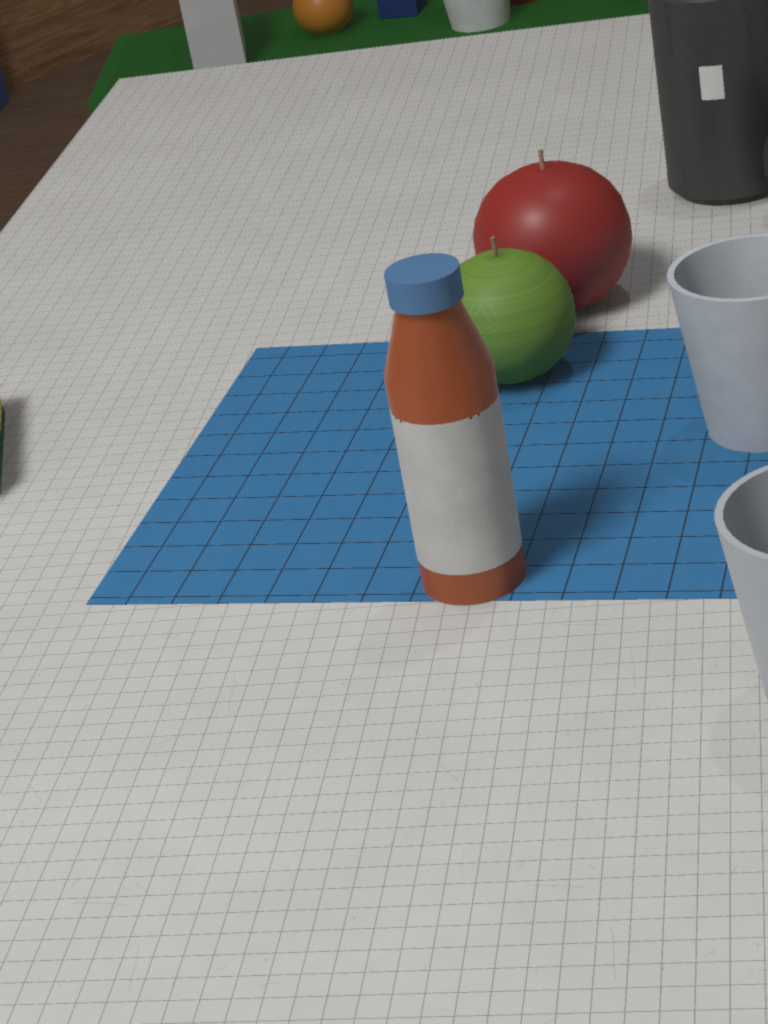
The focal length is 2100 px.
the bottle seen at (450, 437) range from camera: 0.83 meters
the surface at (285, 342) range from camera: 1.14 meters
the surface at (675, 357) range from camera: 1.04 meters
